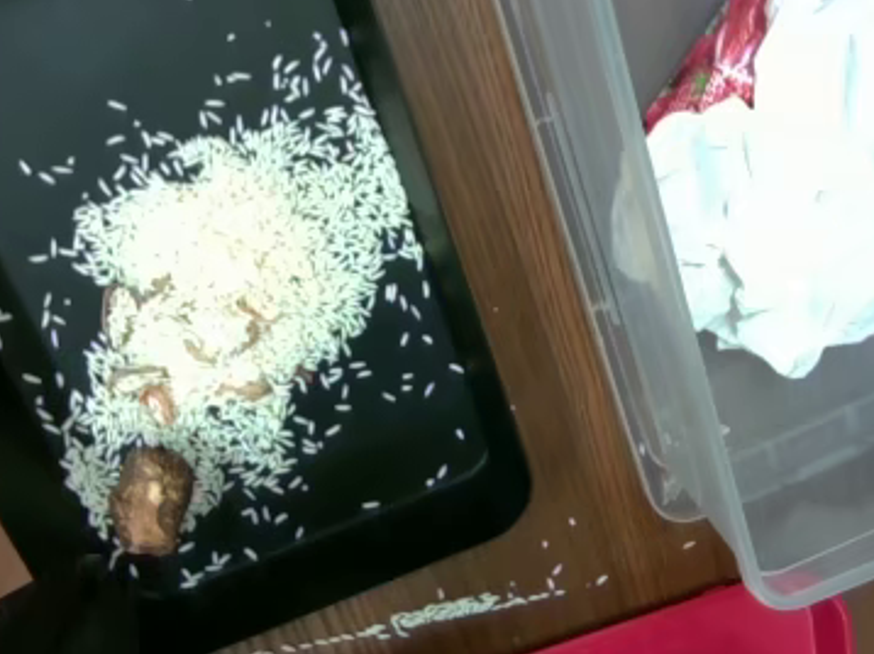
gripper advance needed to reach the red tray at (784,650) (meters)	0.23
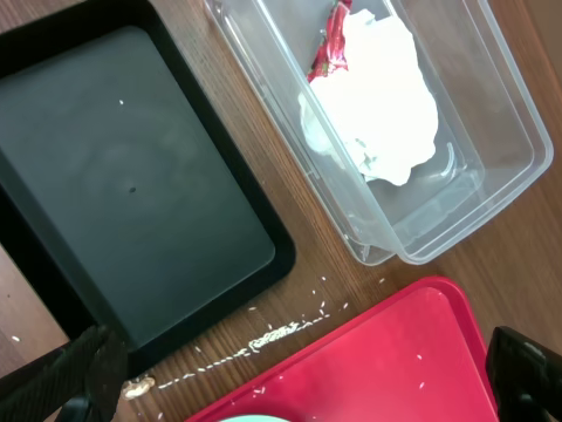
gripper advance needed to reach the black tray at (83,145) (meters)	0.24
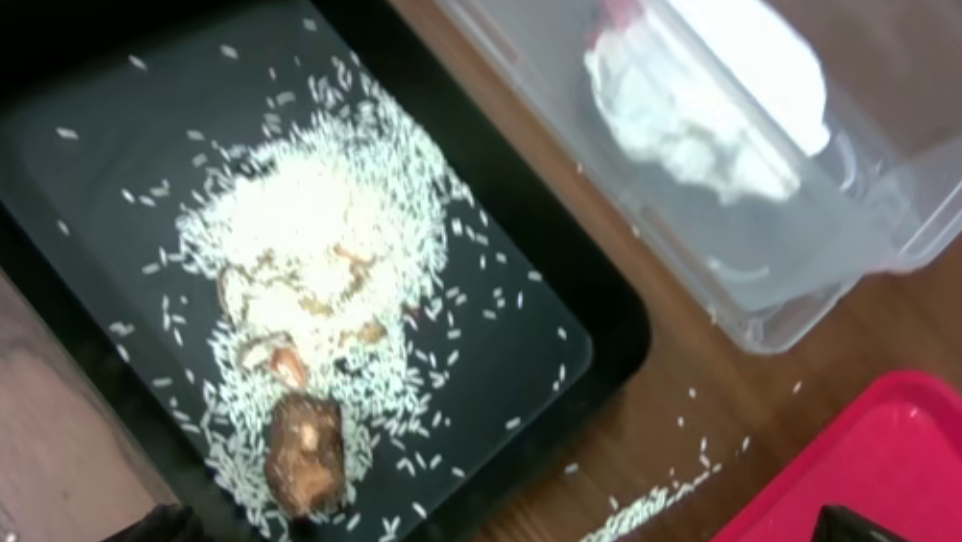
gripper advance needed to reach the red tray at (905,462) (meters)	0.20
